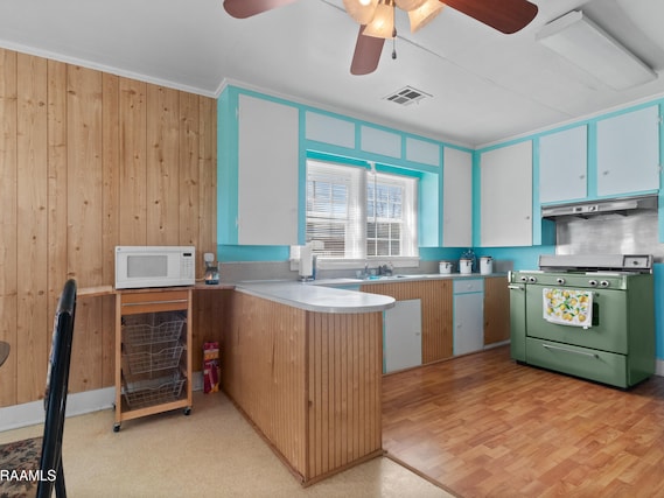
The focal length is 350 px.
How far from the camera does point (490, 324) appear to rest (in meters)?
4.41

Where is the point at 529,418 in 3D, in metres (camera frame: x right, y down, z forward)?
(1.41, 1.21, 2.56)

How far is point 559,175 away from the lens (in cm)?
396

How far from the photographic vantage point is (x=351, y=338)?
2006 mm

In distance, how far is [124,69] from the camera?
2.79 meters

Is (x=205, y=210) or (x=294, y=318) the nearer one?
(x=294, y=318)

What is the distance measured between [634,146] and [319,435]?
154 inches

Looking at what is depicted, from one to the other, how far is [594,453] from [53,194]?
3.95 m

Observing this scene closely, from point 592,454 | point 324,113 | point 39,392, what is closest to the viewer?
point 592,454

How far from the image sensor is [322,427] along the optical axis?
1880mm

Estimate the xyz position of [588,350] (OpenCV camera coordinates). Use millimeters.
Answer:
(2322, 920, 3249)

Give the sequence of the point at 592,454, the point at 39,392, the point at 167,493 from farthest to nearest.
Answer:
the point at 39,392 → the point at 592,454 → the point at 167,493

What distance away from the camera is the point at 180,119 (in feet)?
10.0

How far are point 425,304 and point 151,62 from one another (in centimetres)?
328

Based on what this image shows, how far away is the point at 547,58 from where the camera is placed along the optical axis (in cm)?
269

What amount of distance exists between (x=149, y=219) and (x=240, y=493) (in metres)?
2.14

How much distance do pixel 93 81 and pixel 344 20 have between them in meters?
1.97

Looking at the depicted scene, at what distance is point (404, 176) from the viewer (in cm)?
450

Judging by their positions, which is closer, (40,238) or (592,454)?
(592,454)

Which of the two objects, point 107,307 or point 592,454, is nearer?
point 592,454

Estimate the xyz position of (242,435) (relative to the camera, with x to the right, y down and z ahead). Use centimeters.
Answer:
(-59, 121, 230)

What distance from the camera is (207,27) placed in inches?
89.5

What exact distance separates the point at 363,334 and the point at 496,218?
10.8 ft
